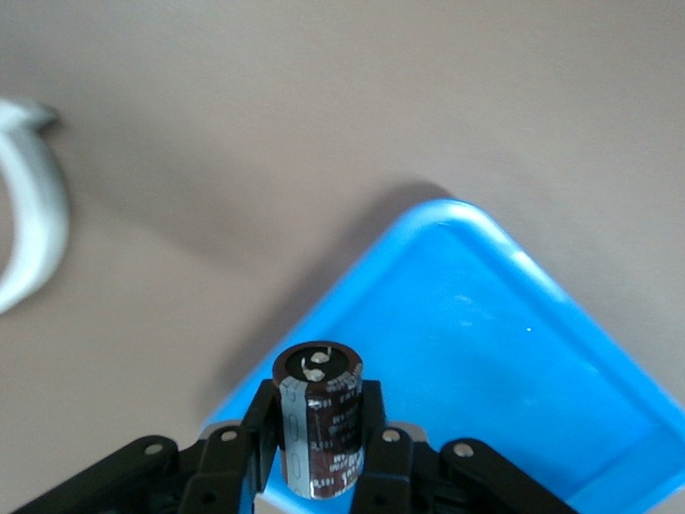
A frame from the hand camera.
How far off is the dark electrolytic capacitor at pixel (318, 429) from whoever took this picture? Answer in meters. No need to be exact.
Estimated at 0.13 m.

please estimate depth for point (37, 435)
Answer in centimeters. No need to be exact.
It's 32 cm away.

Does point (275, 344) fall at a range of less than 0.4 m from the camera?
Yes.

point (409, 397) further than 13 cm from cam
Yes.

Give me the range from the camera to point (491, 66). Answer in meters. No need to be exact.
It's about 0.25 m away.

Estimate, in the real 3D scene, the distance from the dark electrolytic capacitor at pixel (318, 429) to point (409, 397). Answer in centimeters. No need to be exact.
Around 21 cm.

